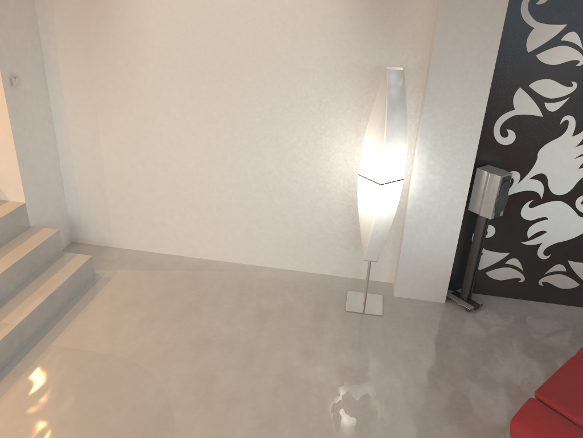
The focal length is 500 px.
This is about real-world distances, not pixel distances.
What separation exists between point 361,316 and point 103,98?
2.62 m

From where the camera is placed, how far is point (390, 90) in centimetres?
317

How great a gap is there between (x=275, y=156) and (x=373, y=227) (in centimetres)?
97

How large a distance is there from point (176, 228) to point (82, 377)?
5.19 ft

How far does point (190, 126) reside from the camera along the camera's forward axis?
396 centimetres

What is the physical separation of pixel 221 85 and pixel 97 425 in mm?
2415

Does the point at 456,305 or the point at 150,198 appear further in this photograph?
the point at 150,198

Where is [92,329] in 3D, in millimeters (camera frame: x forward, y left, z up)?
(3503, 1381, -764)

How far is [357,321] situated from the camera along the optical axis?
3.72 meters

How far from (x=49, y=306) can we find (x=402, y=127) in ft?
8.86

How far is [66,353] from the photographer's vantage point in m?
3.27

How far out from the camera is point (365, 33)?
3460 millimetres

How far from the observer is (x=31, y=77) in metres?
3.81

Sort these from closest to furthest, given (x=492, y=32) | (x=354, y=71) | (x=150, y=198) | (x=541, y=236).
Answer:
(x=492, y=32), (x=354, y=71), (x=541, y=236), (x=150, y=198)

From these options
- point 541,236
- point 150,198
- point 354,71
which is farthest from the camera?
point 150,198

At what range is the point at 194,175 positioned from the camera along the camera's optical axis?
162 inches

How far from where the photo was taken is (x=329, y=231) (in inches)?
163

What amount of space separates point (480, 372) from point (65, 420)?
2.54 m

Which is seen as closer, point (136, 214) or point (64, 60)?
point (64, 60)

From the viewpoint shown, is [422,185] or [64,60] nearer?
[422,185]

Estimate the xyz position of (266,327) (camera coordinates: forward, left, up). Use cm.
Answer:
(362, 18, -77)

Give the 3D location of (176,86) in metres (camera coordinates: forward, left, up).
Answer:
(3.84, 0.88, 1.00)

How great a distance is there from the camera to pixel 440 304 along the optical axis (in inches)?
157
